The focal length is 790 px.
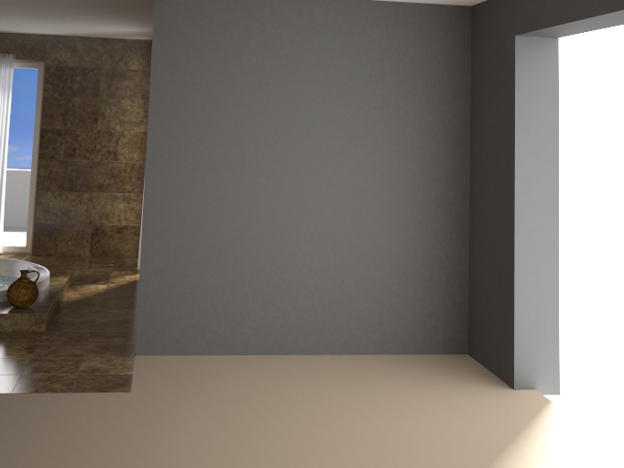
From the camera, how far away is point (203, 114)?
18.0 feet

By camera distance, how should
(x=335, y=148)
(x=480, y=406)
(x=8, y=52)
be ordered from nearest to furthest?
1. (x=480, y=406)
2. (x=335, y=148)
3. (x=8, y=52)

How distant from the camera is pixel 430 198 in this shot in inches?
231

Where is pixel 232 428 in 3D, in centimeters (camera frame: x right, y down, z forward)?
(-42, 97, 447)

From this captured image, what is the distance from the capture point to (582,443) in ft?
14.9

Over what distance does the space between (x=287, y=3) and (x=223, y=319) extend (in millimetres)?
2232

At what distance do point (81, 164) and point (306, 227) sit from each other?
4284 mm

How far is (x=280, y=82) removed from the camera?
5538mm

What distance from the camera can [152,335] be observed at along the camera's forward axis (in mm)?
5618

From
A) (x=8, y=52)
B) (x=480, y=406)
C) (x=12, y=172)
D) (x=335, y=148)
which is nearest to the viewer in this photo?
(x=480, y=406)

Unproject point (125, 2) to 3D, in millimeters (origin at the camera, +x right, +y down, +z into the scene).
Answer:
(-1491, -1807, 6046)

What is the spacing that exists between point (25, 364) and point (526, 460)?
3051 millimetres

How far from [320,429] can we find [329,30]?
2633mm

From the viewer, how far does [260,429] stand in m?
4.47

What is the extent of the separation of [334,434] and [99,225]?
5.47m

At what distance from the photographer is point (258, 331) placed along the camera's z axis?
5753 mm

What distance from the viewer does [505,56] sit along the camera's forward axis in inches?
205

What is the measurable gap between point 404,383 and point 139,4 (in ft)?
11.3

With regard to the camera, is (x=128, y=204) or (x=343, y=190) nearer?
(x=343, y=190)

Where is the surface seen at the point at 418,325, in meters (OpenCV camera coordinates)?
(0.75, 0.61, 5.96)

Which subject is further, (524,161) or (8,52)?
(8,52)

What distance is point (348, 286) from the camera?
19.1ft

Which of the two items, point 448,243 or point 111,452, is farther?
point 448,243
